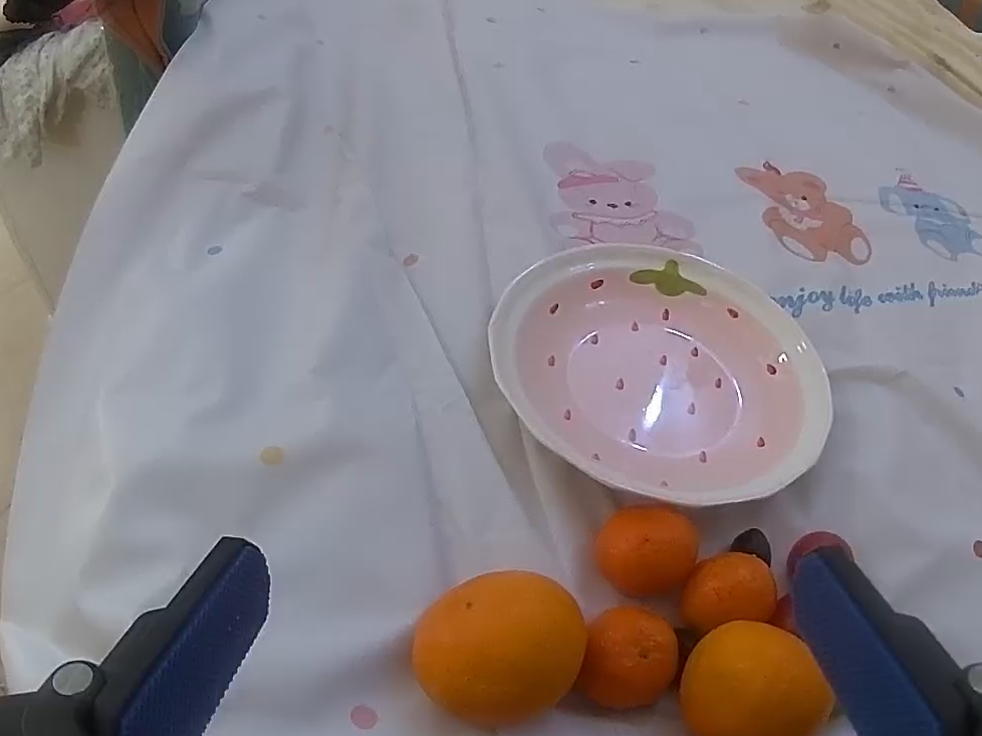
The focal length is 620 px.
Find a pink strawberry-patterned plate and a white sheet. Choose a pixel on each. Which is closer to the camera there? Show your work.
Pink strawberry-patterned plate: at (651, 365), depth ≈ 36.4 cm
White sheet: at (332, 185), depth ≈ 42.3 cm
Comparison: 36.4 < 42.3
Answer: pink strawberry-patterned plate
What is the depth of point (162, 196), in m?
0.37
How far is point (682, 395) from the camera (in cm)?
35.0
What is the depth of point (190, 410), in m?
0.27
